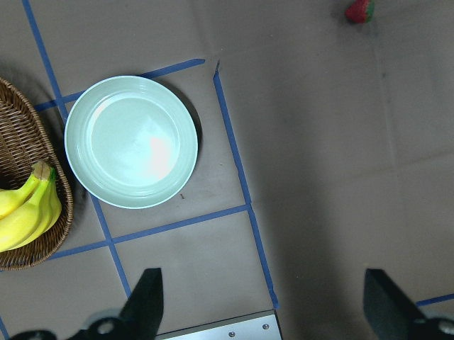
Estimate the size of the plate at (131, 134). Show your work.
Actual span ≈ 19.7 cm
Opposite edges: (100, 81), (161, 202)
Span in the image = √((161 − 100)² + (202 − 81)²) = 136 px
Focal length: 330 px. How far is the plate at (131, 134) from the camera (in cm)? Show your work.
Depth = focal length × actual span / span in the image = 330 × 19.7 / 136 = 47.8 cm
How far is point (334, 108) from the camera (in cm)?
50.1
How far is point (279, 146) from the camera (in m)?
0.510
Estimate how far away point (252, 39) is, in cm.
48.1
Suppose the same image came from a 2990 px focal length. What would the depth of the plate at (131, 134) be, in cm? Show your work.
Depth = focal length × actual span / span in the image = 2990 × 19.7 / 136 = 433.1 cm
